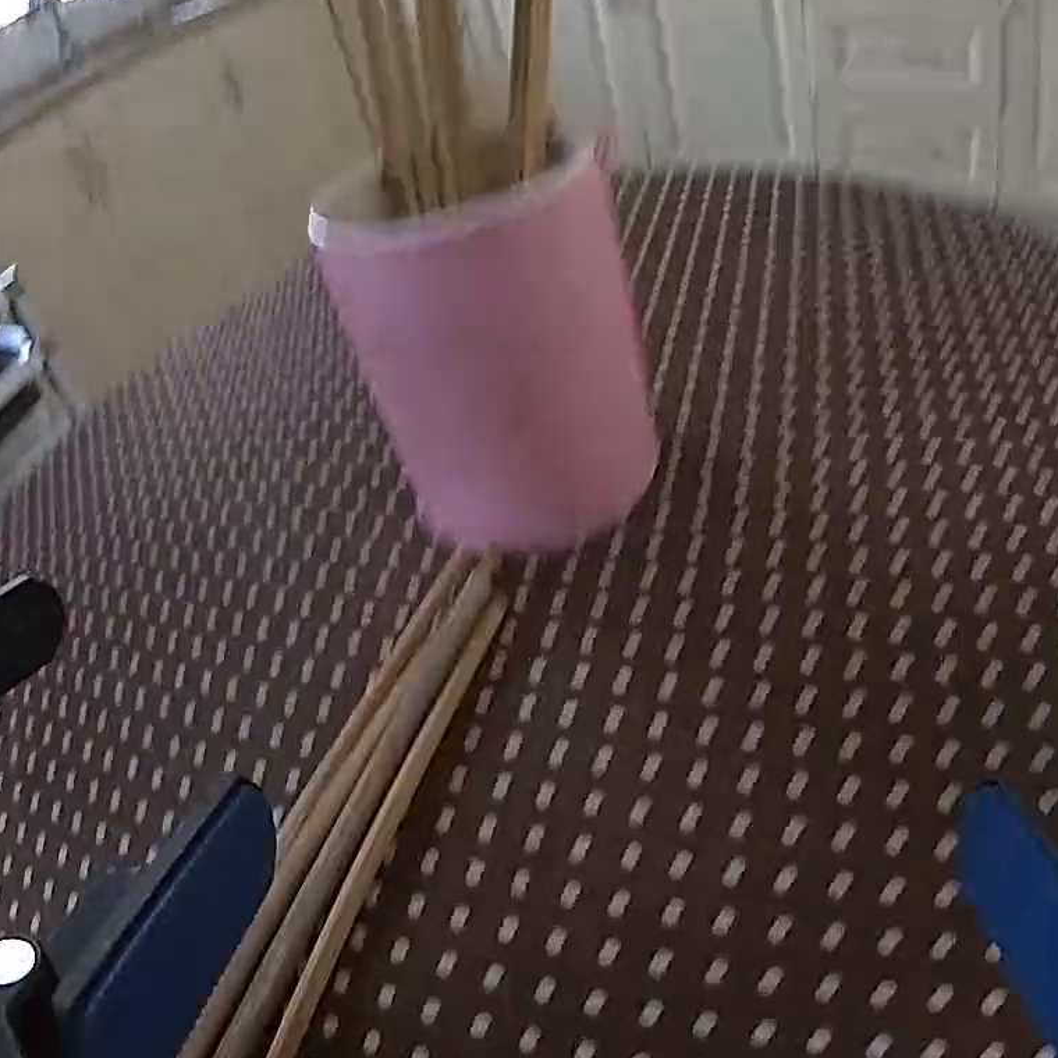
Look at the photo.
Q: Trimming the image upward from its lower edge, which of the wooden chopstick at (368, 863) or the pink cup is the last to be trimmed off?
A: The pink cup
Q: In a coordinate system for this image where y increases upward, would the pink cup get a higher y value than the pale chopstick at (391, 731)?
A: Yes
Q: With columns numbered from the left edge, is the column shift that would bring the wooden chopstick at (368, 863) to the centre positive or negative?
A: Positive
